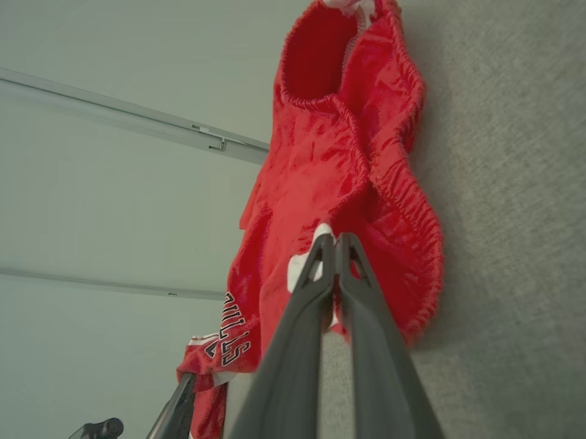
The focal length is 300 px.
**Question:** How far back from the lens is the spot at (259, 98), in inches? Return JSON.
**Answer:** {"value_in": 23.1}

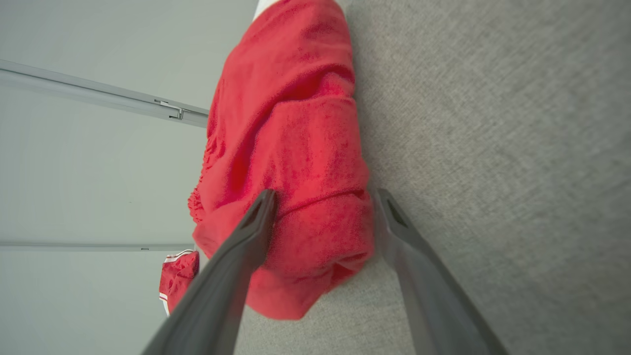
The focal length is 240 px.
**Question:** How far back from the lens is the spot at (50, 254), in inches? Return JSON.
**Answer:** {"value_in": 38.2}

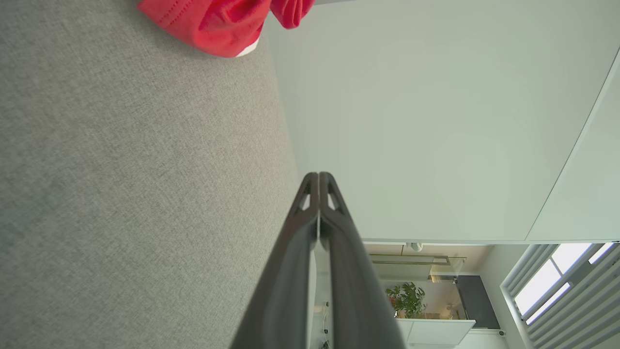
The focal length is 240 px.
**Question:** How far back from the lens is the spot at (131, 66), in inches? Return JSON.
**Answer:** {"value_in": 5.2}

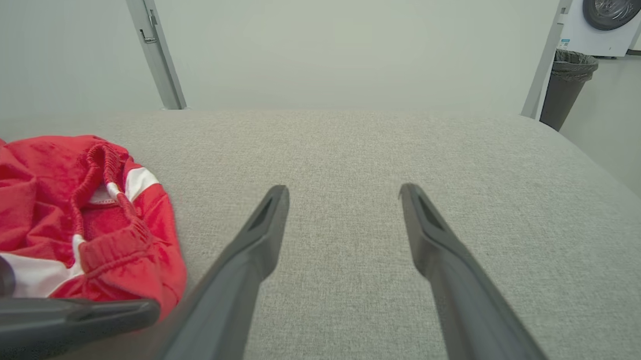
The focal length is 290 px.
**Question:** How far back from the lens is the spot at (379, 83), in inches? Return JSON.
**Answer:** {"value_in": 27.7}

